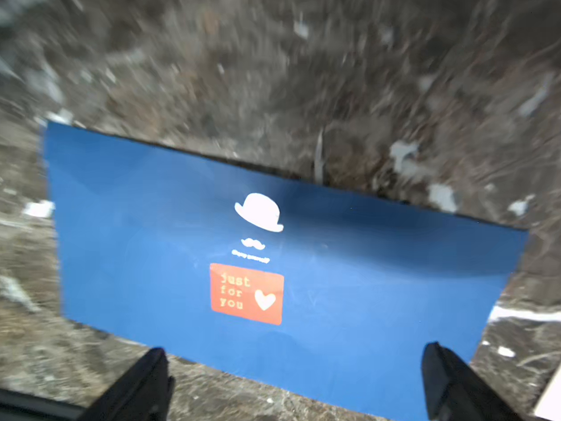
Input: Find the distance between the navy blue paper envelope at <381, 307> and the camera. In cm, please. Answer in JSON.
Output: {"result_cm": 14.1}
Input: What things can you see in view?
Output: Blue envelope-like item, orange-red label, marbled surface, gripper tips
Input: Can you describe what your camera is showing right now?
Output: A flat blue envelope-like item with a white hat and mustache design and an orange-red label lies on a dark marbled surface, with dark gripper tips at the bottom edge.
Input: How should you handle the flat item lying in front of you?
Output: Gently, without bending or creasing it.
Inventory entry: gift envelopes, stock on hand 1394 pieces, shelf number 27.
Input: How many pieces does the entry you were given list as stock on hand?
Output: The entry lists 1394 pieces in stock.
